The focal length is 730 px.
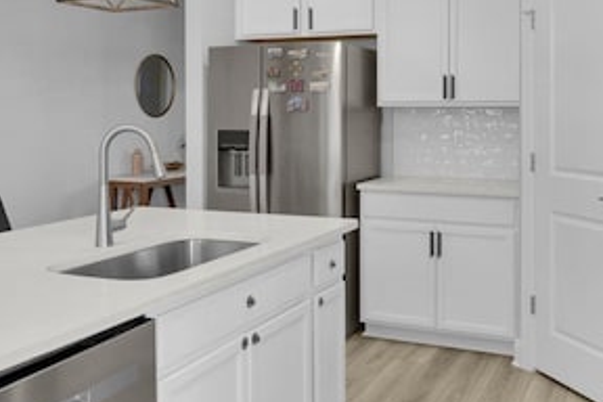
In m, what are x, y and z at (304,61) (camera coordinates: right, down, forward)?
(0.02, -0.82, 4.17)

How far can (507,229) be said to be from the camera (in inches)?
153

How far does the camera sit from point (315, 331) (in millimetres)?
2528

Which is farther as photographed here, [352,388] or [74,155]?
[74,155]

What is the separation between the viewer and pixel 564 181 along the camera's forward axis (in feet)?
11.1

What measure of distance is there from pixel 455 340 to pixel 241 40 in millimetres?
2291

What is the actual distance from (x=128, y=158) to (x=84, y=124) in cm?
59

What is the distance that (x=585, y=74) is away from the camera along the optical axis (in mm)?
3190

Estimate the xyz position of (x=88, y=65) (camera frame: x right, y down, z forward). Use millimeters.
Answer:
(-1633, -1040, 5485)

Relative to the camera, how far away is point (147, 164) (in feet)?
20.5

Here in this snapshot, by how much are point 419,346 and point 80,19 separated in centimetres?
337

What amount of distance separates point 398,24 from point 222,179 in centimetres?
143

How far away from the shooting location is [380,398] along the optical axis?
3446mm

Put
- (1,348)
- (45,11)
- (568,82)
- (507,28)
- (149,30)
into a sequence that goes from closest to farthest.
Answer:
1. (1,348)
2. (568,82)
3. (507,28)
4. (45,11)
5. (149,30)

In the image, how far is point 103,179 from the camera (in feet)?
7.43

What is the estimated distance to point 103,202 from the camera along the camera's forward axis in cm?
228

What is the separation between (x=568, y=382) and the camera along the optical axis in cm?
348

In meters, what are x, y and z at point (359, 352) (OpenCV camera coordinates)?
(0.31, 0.81, 4.10)

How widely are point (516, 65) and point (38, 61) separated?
323cm

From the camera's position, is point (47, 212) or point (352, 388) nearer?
point (352, 388)

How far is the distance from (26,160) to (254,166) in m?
1.74

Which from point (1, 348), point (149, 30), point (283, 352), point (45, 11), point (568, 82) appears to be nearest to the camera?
point (1, 348)

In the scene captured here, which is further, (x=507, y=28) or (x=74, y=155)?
(x=74, y=155)
